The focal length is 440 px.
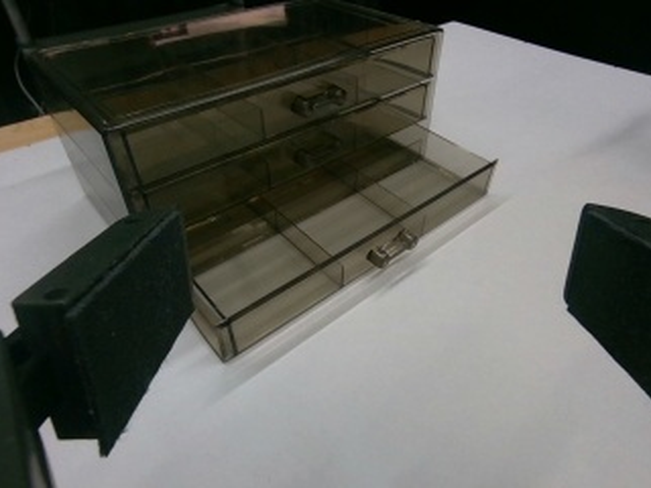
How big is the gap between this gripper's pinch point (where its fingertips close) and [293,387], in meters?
0.132

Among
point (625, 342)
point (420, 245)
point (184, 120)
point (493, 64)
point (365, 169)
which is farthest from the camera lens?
point (493, 64)

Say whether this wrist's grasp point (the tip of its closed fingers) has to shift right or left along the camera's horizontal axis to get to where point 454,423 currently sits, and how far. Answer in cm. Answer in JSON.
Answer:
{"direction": "right", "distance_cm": 4.4}

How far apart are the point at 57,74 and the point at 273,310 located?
17.2 centimetres

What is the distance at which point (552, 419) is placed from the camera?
0.201m

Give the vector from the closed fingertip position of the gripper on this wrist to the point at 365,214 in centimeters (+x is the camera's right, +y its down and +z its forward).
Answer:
(1.3, -2.3, 20.6)

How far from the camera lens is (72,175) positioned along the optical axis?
1.191ft

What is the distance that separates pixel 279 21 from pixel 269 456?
321 mm

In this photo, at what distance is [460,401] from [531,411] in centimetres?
3.4

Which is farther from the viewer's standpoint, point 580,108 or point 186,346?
point 580,108

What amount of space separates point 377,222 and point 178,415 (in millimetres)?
174

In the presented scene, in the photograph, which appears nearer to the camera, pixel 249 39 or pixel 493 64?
pixel 249 39

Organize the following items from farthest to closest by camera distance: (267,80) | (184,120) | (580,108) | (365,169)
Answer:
(580,108)
(365,169)
(267,80)
(184,120)

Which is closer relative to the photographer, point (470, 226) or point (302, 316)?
point (302, 316)

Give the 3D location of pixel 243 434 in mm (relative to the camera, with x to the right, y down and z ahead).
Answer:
(-37, 86, 202)

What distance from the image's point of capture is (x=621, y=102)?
0.455 metres

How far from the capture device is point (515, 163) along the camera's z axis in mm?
369

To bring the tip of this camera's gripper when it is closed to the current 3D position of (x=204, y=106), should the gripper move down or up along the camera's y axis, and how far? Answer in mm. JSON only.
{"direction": "up", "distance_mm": 69}

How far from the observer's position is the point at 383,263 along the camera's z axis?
0.261 meters

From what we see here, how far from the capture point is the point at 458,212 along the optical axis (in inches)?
12.51

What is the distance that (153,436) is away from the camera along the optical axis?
8.00 inches

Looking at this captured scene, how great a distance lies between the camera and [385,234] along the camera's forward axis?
263 millimetres

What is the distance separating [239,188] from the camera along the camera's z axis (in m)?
0.259

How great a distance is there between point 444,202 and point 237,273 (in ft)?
0.467

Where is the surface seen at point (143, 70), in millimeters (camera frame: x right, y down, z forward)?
(-123, -118, 305)

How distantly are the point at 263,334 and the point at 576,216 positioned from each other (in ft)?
0.790

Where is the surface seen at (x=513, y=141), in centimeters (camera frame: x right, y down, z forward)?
(17.3, -9.5, 39.7)
